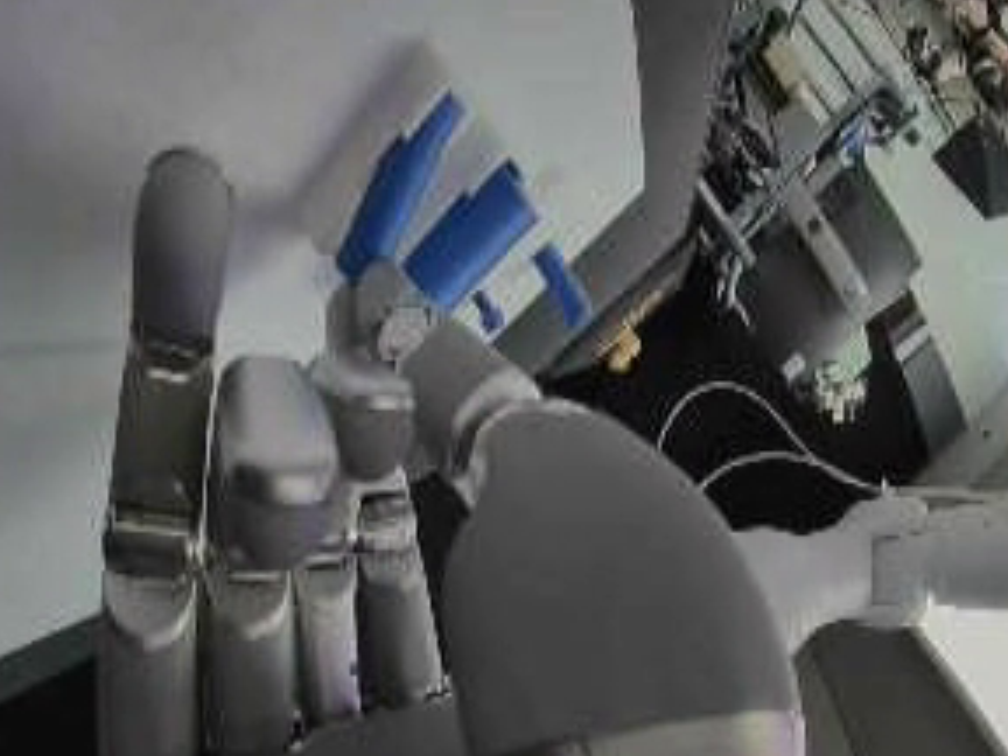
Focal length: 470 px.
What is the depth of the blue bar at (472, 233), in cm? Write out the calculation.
Real size: about 2.1 cm
Opposite edges: (448, 209), (498, 258)
Size in the image = sqrt((498 - 448)^2 + (258 - 209)^2) = 70 px
Depth = focal length * real size / size in the image = 470 * 2.1 / 70 = 14.1 cm
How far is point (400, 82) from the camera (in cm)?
11.4
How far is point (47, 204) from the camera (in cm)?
7.3
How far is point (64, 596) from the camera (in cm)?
20.5
